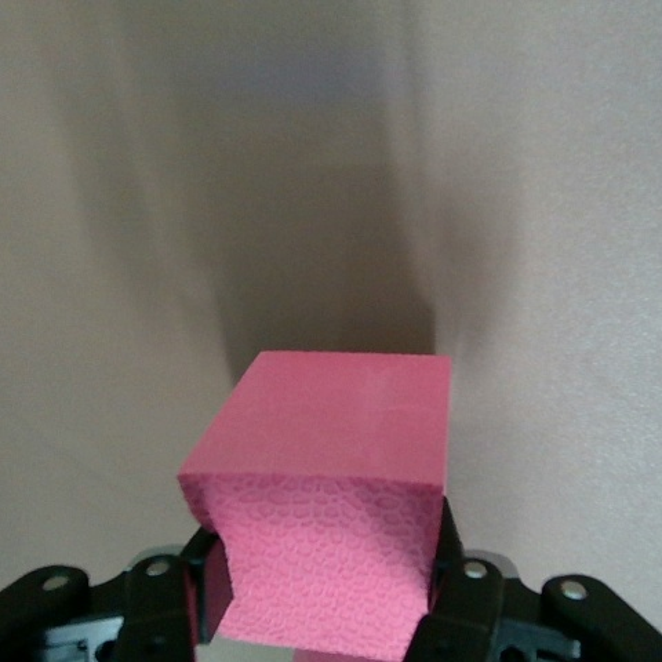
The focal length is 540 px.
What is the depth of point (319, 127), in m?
0.163
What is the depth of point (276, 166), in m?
0.171
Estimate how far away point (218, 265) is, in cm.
18.9
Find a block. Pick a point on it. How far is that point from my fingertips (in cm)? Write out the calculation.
Where the fingertips would meet: pixel (334, 539), depth ≈ 16.4 cm
Block: pixel (316, 472), depth ≈ 11.7 cm
Forward = object depth - fingertip depth = 11.7 - 16.4 = -4.7 cm
Right of the fingertips ≈ -0.1 cm
Down from the fingertips ≈ -3.2 cm
Distance = √(forward² + right² + down²) = √((-4.7)² + (-0.1)² + (-3.2)²) = 5.7 cm
